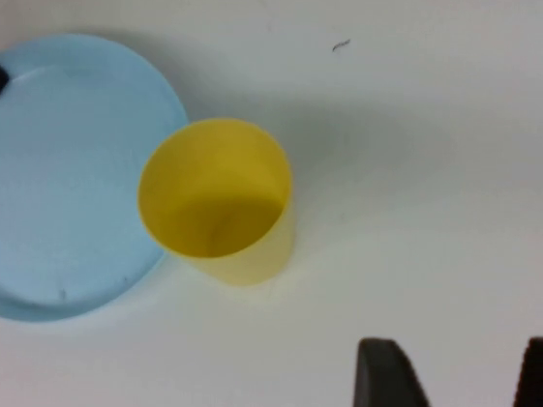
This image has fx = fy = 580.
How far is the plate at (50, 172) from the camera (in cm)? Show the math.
Physical size ~ 20.5 cm
Edge pixels: (23, 320), (75, 35)
Size in the image = sqrt((75 - 23)**2 + (320 - 35)**2) = 290 px
Distance from the camera = focal length * physical size / size in the image = 580 * 20.5 / 290 = 41.0 cm
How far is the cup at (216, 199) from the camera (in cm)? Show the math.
Physical size ~ 8.4 cm
Edge pixels: (216, 119), (216, 277)
Size in the image = 277 - 119 = 158 px
Distance from the camera = focal length * physical size / size in the image = 580 * 8.4 / 158 = 30.8 cm
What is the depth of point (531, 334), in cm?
30.6
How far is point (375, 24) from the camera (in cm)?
39.8
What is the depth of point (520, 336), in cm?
30.7
